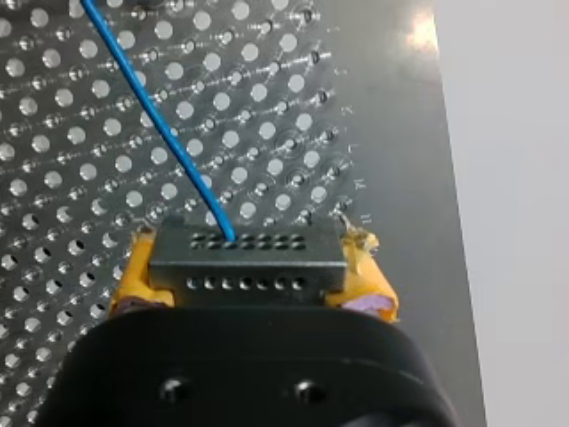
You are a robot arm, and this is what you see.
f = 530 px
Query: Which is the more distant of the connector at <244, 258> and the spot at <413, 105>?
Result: spot at <413, 105>
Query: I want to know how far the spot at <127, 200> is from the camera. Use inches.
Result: 11.7
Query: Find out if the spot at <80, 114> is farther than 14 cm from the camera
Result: yep
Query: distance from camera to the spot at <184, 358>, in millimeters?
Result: 78
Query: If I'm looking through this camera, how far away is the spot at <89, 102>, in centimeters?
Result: 28.2
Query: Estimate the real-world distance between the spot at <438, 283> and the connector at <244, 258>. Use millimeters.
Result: 247
